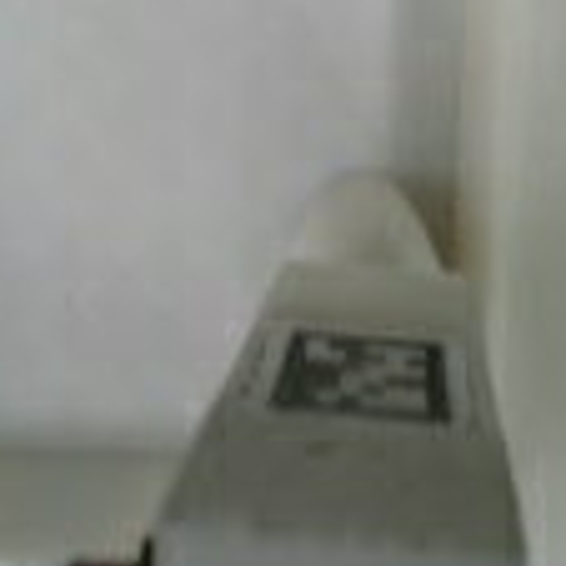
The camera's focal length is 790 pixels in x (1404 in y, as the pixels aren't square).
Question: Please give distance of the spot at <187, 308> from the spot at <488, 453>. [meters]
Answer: ~0.093 m

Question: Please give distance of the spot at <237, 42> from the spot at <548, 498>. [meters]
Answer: ~0.078 m

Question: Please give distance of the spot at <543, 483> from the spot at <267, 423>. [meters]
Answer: ~0.083 m

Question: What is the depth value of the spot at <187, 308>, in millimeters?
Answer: ~165 mm

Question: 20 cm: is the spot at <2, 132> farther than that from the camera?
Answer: No

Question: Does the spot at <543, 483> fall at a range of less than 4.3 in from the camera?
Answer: No

